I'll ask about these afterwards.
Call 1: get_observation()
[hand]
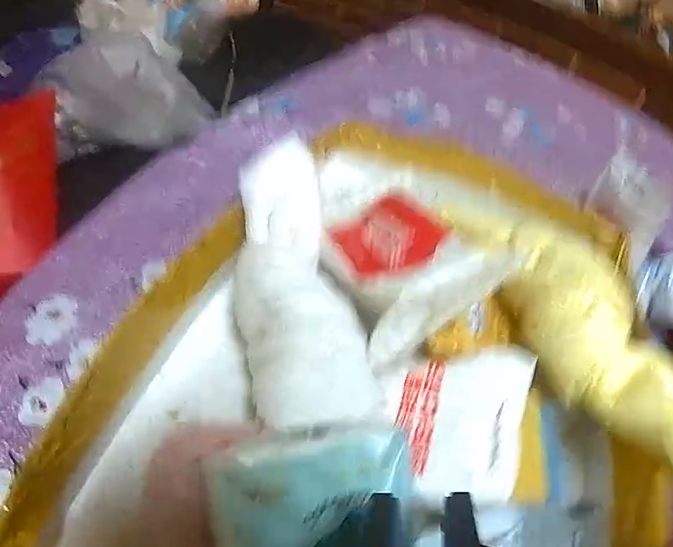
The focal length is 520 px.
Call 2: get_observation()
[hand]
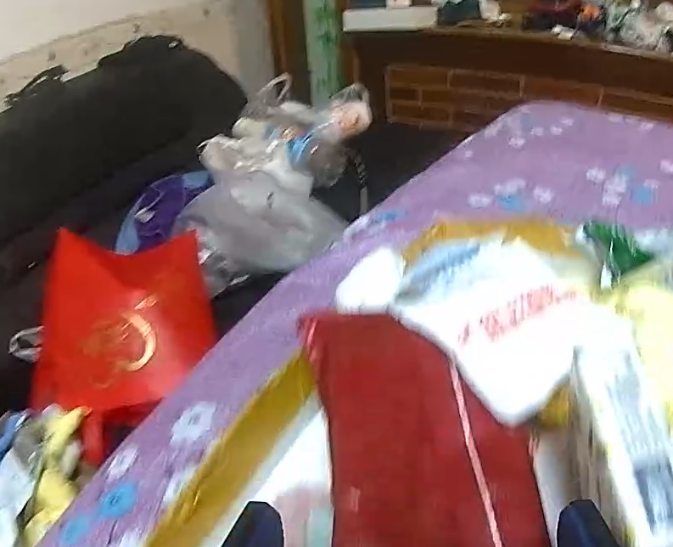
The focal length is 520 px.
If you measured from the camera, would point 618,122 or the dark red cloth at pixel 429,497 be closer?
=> The dark red cloth at pixel 429,497.
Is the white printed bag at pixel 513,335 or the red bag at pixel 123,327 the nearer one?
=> The white printed bag.
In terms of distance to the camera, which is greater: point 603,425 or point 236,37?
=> Point 236,37.
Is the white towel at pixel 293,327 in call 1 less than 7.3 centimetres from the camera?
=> No.
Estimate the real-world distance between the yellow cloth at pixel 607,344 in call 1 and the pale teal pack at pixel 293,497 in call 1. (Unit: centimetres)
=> 12.6 centimetres.
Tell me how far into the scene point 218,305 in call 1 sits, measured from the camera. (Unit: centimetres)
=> 19.7 centimetres.
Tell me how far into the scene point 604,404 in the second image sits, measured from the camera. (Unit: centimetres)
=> 12.1 centimetres.
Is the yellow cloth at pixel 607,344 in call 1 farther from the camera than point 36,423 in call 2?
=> No.
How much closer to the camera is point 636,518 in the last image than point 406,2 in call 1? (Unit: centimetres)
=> 102.1 centimetres.
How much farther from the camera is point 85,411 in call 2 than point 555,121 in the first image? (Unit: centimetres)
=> 9.4 centimetres.
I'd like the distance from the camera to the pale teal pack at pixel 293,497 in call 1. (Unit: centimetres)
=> 11.4 centimetres.
